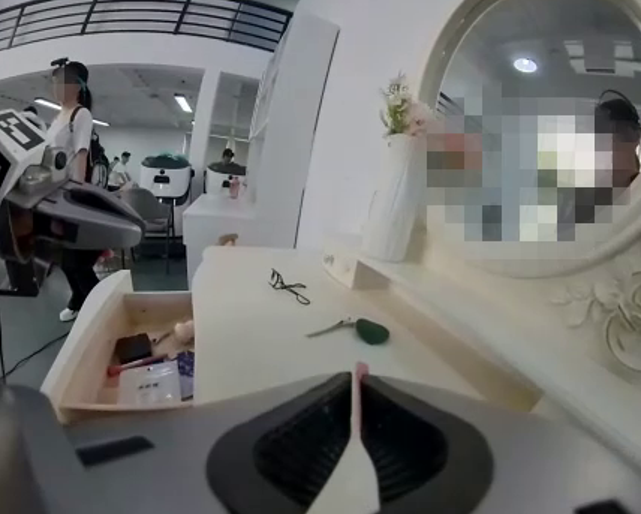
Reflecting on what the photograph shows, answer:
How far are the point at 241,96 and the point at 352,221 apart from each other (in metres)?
4.074

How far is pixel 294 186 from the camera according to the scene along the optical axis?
121.4 centimetres

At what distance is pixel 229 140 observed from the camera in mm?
3705

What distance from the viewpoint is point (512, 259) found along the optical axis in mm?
265

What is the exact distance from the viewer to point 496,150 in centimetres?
30.8

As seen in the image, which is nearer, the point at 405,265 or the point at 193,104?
the point at 405,265

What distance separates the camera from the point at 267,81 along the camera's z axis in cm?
138.7

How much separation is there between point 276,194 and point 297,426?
1213 millimetres

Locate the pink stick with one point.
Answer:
(360,370)

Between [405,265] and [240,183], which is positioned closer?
[405,265]

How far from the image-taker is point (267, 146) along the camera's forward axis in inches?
42.88

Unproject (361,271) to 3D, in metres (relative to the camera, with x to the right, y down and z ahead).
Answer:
(0.088, 0.032, 0.478)

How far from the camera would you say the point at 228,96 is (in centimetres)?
331.8

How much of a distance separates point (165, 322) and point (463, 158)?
0.733 metres

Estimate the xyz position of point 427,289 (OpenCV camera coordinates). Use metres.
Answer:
(0.162, 0.050, 0.316)

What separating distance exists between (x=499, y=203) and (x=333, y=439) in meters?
0.406

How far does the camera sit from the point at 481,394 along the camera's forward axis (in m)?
0.215

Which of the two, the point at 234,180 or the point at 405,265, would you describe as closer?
the point at 405,265
